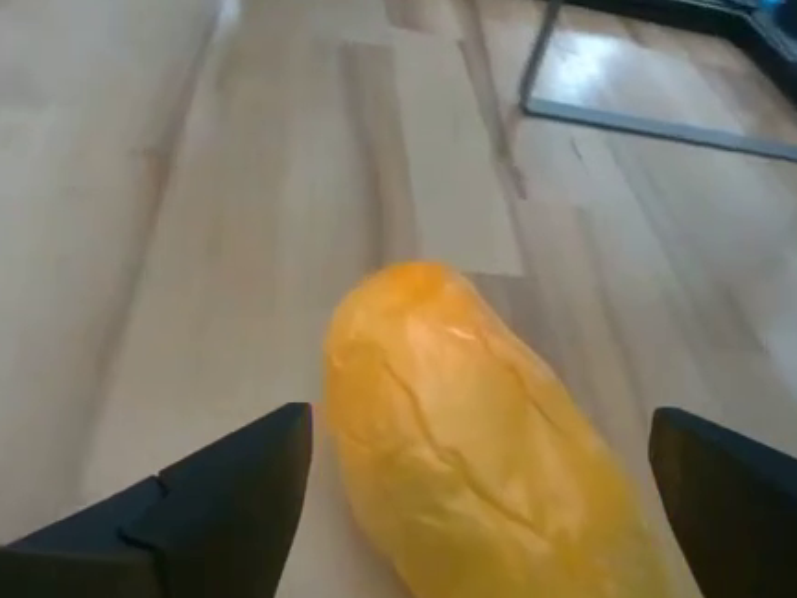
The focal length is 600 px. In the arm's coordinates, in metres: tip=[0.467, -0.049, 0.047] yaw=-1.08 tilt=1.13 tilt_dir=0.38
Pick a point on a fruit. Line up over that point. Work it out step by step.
Fruit: pixel (478, 488)
Going straight down, the gripper lands at: (475, 460)
Error right in the image ≈ 0.001 m
Error up in the image ≈ -0.004 m
Image right, in the arm's axes = (cos(yaw), sin(yaw)) = (cos(-1.08), sin(-1.08)) = (0.471, -0.882)
Image up, in the arm's axes = (-sin(yaw), cos(yaw)) = (0.882, 0.471)
Move = error right × image right + error up × image up = 0.001 × (0.471, -0.882) + (-0.004) × (0.882, 0.471) = (-0.003, -0.003) m
New position = tip + move = (0.467, -0.049) + (-0.003, -0.003) = (0.464, -0.052) m
Distance to move = √((-0.003)² + (-0.003)²) = 0.004 m
Lined up before moving (within 0.02 m)? 0.004 < 0.02, so yes
